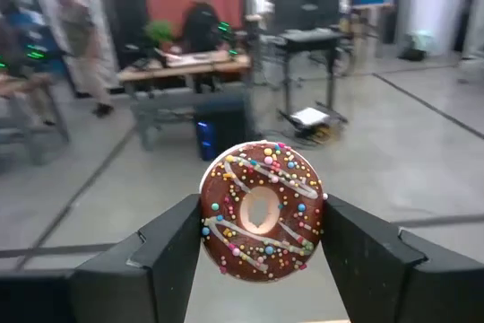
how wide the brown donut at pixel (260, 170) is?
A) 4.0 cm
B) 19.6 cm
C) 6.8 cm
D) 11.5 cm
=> A
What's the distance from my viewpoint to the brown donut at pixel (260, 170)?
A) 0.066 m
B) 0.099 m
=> B
